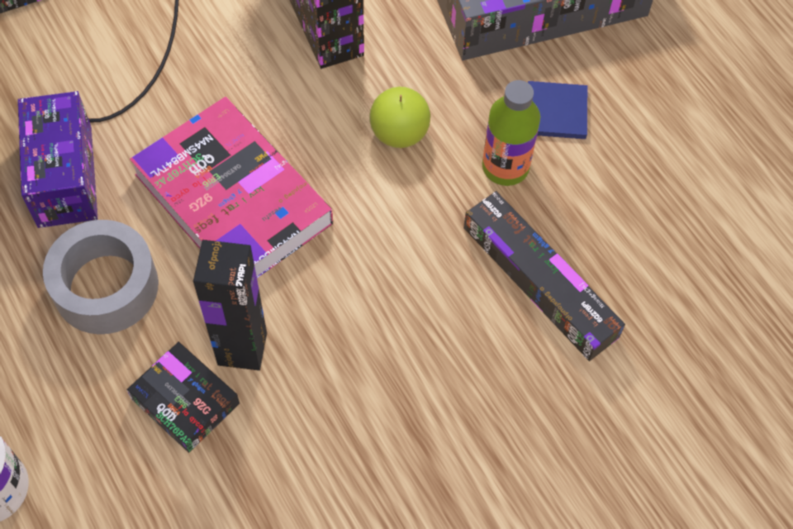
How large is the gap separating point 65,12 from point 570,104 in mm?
624

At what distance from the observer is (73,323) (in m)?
1.28

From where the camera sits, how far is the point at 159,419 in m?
1.21

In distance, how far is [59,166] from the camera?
1295 mm

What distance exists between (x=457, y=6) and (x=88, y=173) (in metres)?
0.46

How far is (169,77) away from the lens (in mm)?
1440

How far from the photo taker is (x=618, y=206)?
4.491ft

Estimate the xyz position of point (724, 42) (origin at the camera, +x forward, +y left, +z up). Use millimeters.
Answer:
(1479, -400, 271)

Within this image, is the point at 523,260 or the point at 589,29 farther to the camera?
the point at 589,29

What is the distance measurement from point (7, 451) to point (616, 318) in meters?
0.62

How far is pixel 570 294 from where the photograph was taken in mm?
1275

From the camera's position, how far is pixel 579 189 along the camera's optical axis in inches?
54.26

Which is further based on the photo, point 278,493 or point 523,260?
point 523,260

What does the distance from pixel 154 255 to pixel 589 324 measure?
1.567 ft

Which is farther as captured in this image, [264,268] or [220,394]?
[264,268]

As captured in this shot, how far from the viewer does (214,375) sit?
48.59 inches

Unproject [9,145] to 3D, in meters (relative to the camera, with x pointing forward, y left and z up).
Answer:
(1.392, 0.445, 0.137)
